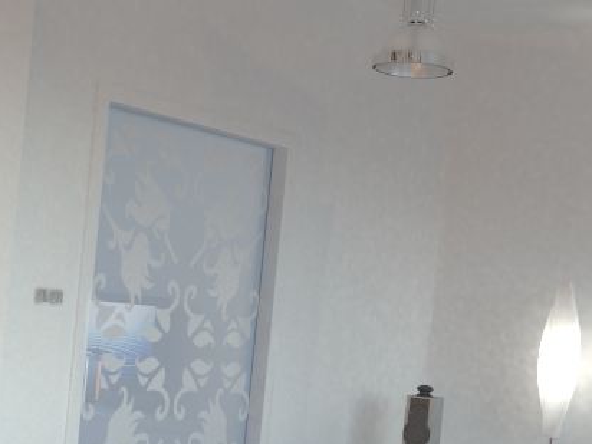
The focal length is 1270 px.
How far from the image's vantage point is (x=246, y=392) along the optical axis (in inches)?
287

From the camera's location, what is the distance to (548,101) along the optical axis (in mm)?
8409

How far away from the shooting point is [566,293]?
25.6 feet

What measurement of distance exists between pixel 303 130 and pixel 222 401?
165cm

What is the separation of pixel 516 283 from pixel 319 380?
1547 mm

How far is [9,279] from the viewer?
18.0 ft

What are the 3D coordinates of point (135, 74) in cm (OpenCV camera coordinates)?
(-80, -73, 638)

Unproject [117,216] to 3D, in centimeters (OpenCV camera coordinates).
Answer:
(-90, -3, 642)

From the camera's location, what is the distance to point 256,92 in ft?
23.4

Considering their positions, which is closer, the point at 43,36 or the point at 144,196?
the point at 43,36

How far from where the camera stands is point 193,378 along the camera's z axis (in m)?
6.92

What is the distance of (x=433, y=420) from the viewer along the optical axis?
7.61 meters

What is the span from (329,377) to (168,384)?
136 centimetres

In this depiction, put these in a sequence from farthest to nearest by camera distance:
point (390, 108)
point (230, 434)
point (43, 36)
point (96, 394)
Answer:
1. point (390, 108)
2. point (230, 434)
3. point (96, 394)
4. point (43, 36)

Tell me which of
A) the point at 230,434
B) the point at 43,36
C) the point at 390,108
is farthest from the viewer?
the point at 390,108

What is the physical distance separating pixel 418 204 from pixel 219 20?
7.44 feet

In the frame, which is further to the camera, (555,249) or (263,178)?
(555,249)

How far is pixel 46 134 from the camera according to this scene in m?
5.91

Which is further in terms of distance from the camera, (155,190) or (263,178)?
(263,178)

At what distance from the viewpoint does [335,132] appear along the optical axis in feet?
25.4

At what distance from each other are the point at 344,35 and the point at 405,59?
1953 millimetres

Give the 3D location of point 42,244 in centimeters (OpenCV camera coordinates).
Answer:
(-118, 11, 590)

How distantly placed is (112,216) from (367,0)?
2445 mm
